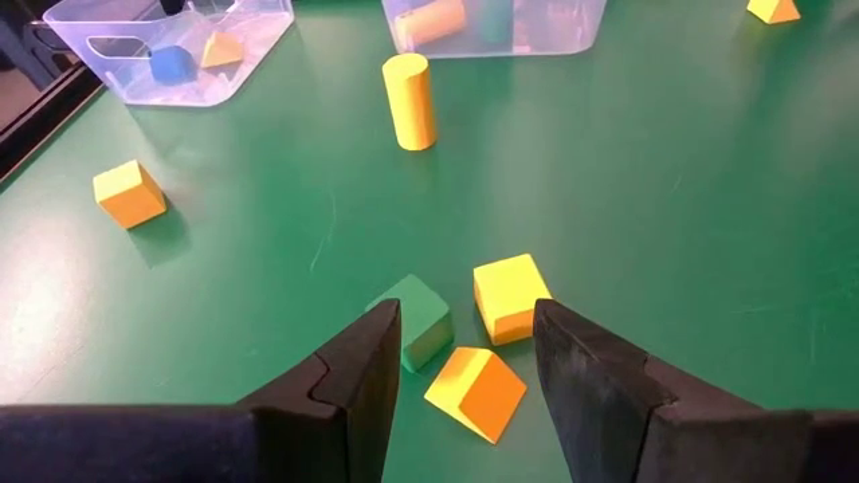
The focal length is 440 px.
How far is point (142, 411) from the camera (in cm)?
3.5
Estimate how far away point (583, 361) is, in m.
0.079
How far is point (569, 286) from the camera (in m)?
0.238
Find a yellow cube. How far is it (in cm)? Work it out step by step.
Position in the image: (510, 295)
Edges: (500, 260), (526, 337)
Size in the image = √((526 - 500)² + (337 - 260)²) = 81 px
Real size ≈ 4.0 cm
Distance from the camera = focal length × real size / size in the image = 440 × 4.0 / 81 = 21.7 cm
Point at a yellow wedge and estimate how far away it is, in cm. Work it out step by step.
Position in the image: (477, 391)
Edges: (444, 366), (513, 412)
Size in the image = √((513 - 444)² + (412 - 366)²) = 83 px
Real size ≈ 3.7 cm
Distance from the camera = focal length × real size / size in the image = 440 × 3.7 / 83 = 19.6 cm
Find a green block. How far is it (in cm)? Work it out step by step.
Position in the image: (419, 319)
Edges: (390, 289), (439, 353)
Size in the image = √((439 - 390)² + (353 - 289)²) = 81 px
Real size ≈ 4.0 cm
Distance from the camera = focal length × real size / size in the image = 440 × 4.0 / 81 = 21.7 cm
